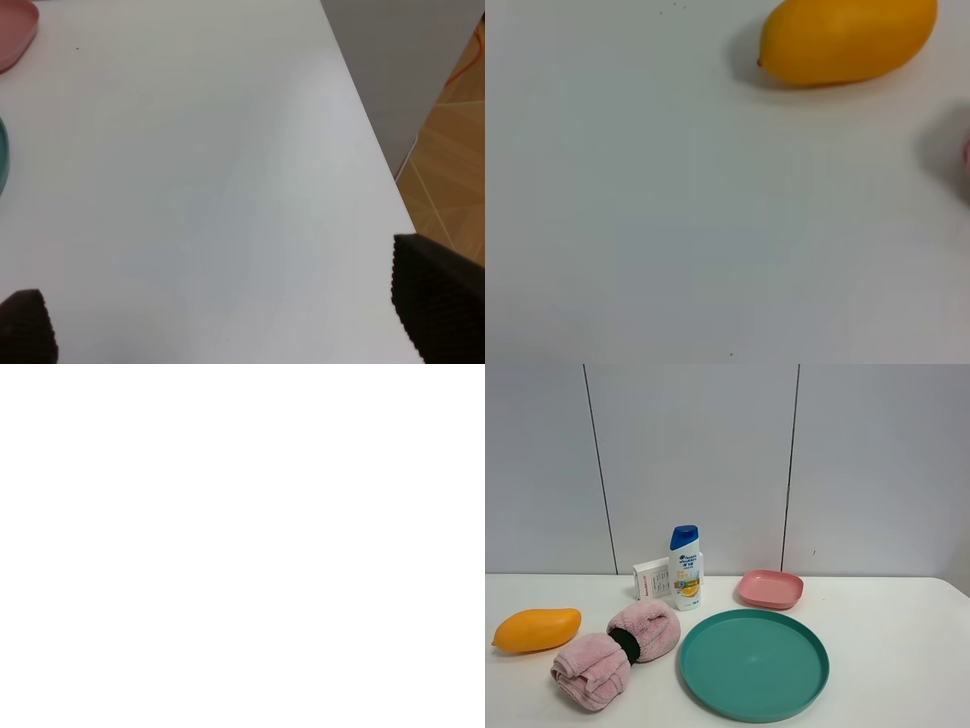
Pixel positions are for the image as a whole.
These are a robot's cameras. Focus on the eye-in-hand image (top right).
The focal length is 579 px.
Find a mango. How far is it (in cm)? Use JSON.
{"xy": [850, 28], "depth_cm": 34.5}
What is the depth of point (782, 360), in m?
0.29
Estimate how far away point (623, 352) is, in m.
0.29
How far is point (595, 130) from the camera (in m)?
0.38
